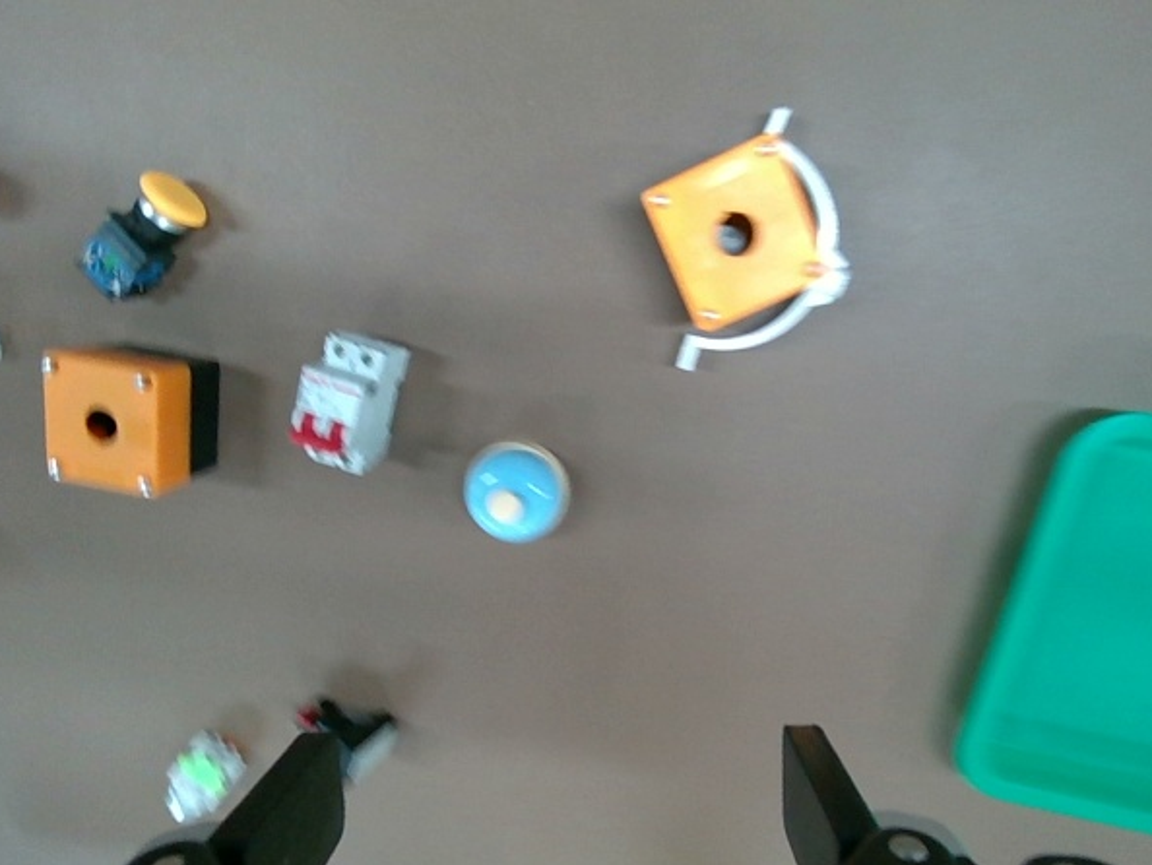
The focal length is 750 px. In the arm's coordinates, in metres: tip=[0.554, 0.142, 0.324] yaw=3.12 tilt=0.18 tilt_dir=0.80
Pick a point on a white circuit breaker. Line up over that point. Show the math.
White circuit breaker: pixel (350, 392)
Going straight down, the gripper lands at: (654, 436)
Error right in the picture ≈ -0.170 m
Error up in the picture ≈ 0.035 m
Picture right, in the arm's axes = (cos(yaw), sin(yaw)) = (cos(3.12), sin(3.12)) = (-1.000, 0.022)
Picture up, in the arm's axes = (-sin(yaw), cos(yaw)) = (-0.022, -1.000)
Move = error right × picture right + error up × picture up = -0.170 × (-1.000, 0.022) + 0.035 × (-0.022, -1.000) = (0.169, -0.039) m
Goal = tip + move = (0.554, 0.142) + (0.169, -0.039) = (0.723, 0.103) m
Length of the move = √(0.169² + (-0.039)²) = 0.173 m
Lined up before moving (within 0.02 m)? 0.173 ≥ 0.02, so no
